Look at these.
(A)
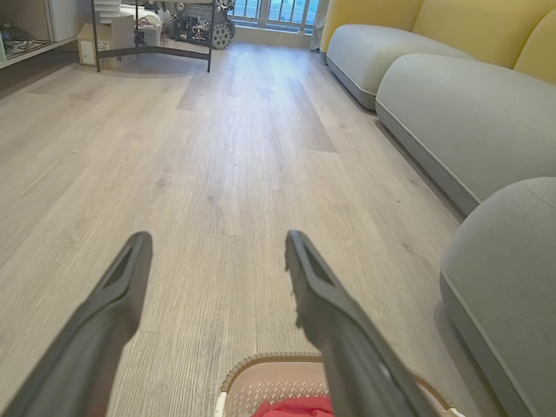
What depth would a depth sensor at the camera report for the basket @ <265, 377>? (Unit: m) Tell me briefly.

Estimated at 0.47 m.

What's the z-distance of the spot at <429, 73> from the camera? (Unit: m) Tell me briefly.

About 1.41 m.

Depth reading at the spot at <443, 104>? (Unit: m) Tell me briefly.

The spot at <443, 104> sits about 1.25 m away.

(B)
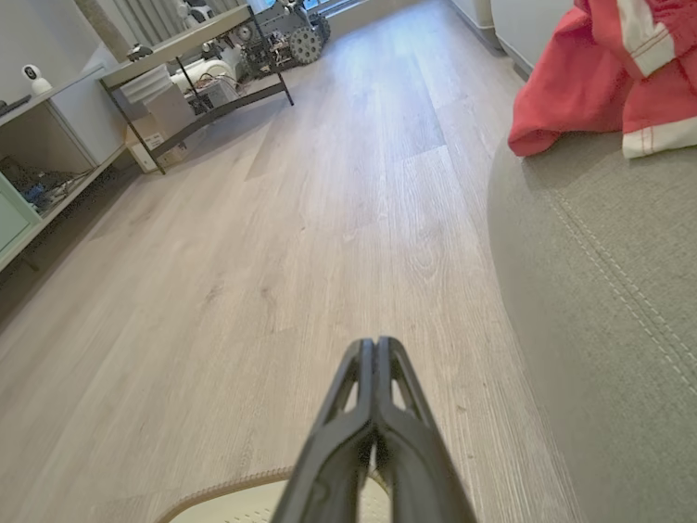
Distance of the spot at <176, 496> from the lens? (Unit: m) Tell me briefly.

Looks like 0.72 m.

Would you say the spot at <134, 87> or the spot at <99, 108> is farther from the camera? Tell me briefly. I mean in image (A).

The spot at <134, 87> is the more distant one.

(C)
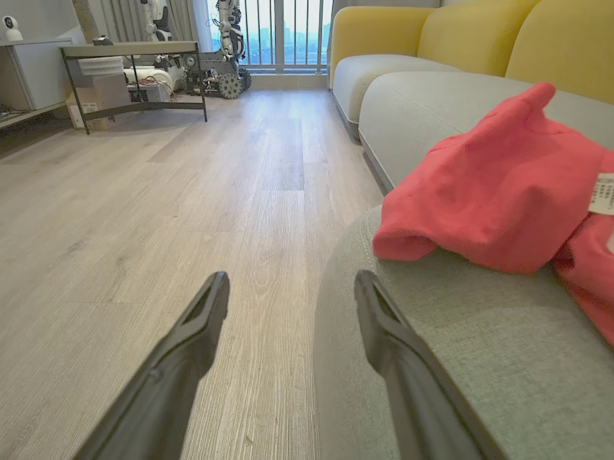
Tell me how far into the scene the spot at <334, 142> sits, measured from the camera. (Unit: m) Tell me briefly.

It's 1.73 m away.

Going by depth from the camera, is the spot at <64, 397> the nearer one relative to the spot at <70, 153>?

Yes

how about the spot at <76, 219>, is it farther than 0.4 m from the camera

Yes

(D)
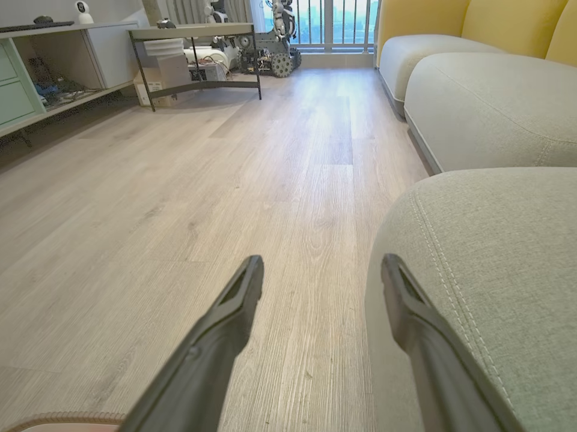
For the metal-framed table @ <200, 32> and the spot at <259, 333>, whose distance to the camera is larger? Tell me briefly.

Probably the metal-framed table @ <200, 32>.

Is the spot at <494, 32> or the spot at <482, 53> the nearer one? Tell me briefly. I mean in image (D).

The spot at <482, 53> is closer.

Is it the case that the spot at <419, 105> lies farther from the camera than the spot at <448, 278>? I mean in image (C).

Yes

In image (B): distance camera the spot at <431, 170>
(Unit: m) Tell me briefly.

Approximately 1.23 m.

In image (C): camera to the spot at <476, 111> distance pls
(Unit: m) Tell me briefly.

Roughly 0.72 m.

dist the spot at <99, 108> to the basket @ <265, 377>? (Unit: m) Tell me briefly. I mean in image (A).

They're about 1.45 m apart.

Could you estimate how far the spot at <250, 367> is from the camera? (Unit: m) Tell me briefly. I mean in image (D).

It's about 0.55 m away.

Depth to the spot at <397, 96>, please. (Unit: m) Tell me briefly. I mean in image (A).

About 1.58 m from the camera.

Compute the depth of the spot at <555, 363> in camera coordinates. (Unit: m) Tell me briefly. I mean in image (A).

It's about 0.49 m away.

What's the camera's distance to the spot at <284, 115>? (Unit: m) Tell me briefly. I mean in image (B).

The camera is 2.29 m from the spot at <284, 115>.

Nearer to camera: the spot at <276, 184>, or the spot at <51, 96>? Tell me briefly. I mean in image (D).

That's the spot at <276, 184>.

